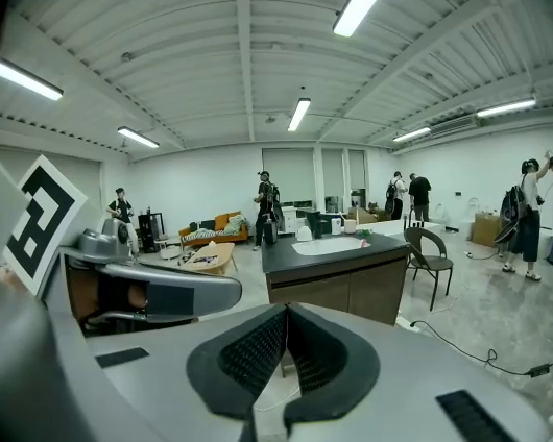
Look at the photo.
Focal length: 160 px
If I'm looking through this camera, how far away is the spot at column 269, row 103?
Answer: 258.9 centimeters
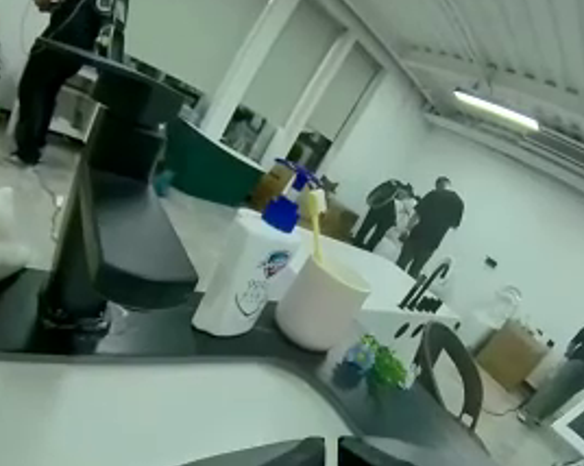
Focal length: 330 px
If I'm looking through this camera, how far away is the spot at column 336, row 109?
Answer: 441.9 centimeters
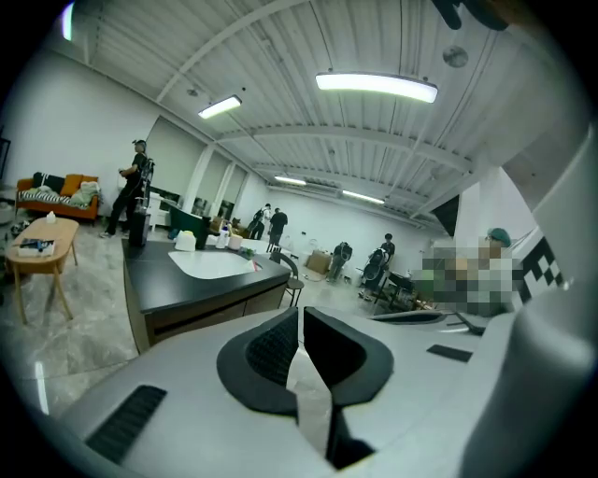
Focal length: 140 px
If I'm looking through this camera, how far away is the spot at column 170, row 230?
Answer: 273.6 centimeters
